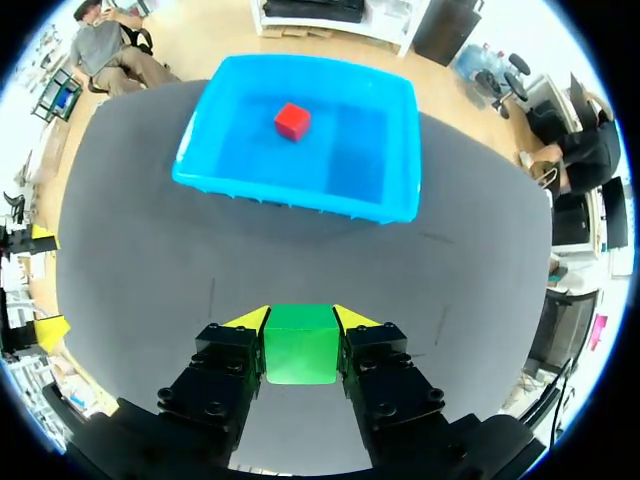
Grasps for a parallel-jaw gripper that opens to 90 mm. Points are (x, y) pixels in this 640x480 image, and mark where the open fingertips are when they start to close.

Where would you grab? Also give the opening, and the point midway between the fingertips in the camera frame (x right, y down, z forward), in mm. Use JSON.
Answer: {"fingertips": [[276, 151], [320, 112]], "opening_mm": 75, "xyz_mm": [-11, -122, 231]}

